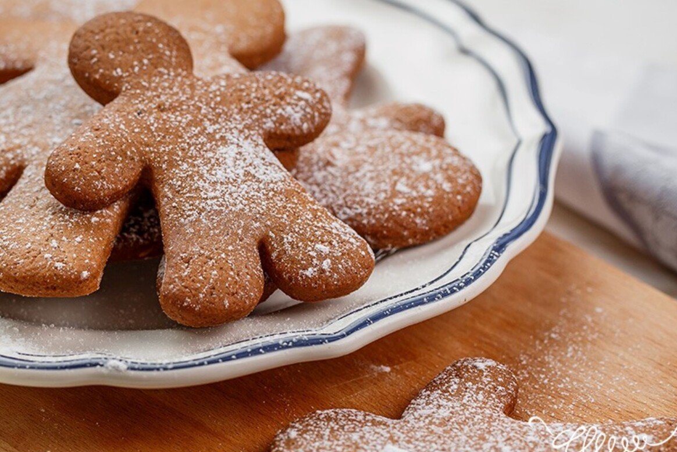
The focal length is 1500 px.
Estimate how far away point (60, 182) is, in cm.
36.5
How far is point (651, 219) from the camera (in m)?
0.460
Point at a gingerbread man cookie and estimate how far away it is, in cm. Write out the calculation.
Location: (367, 162)
Edge pixels: (138, 211), (473, 168)
Size in the image = √((473 − 138)² + (211 − 168)²) = 338 px
Real size ≈ 9.2 cm
Depth = focal length × real size ÷ size in the image = 1500 × 9.2 ÷ 338 = 40.8 cm
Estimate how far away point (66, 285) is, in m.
0.356
